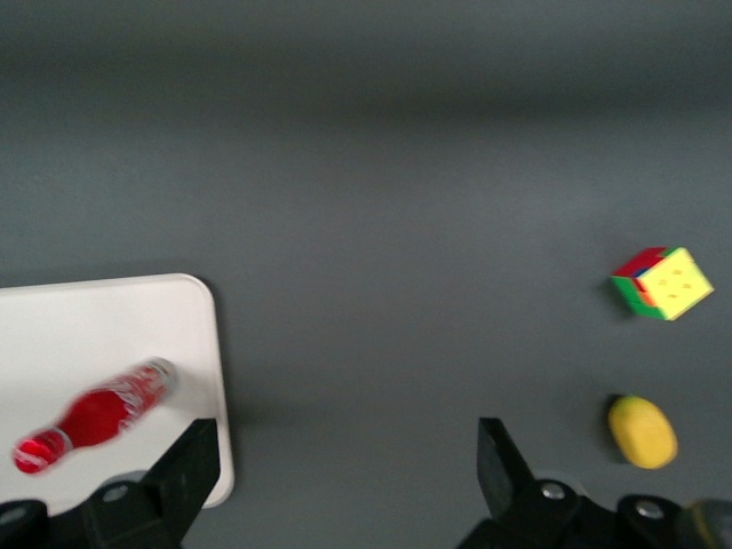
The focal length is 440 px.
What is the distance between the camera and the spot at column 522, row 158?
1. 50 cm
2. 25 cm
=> 1. 50 cm
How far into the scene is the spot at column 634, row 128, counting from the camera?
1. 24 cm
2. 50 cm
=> 2. 50 cm
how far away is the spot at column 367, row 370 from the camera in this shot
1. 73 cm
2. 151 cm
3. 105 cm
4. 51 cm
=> 4. 51 cm
